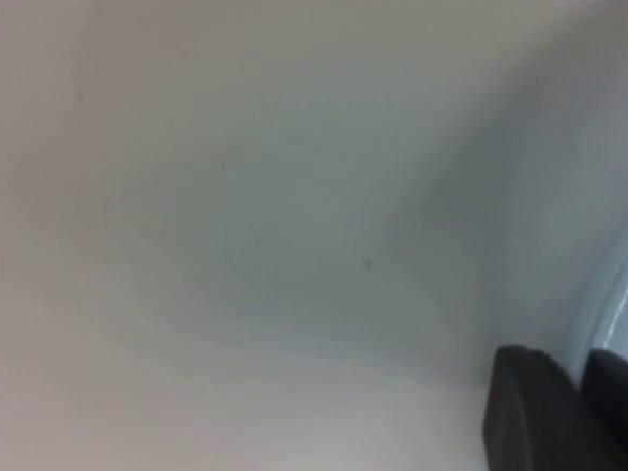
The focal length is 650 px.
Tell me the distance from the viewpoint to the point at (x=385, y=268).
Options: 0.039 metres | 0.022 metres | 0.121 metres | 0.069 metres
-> 0.121 metres
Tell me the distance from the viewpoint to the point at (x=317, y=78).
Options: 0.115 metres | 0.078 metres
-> 0.115 metres
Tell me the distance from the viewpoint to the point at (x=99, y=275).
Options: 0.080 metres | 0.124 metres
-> 0.124 metres
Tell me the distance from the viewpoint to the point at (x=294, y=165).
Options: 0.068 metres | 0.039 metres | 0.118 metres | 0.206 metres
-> 0.118 metres
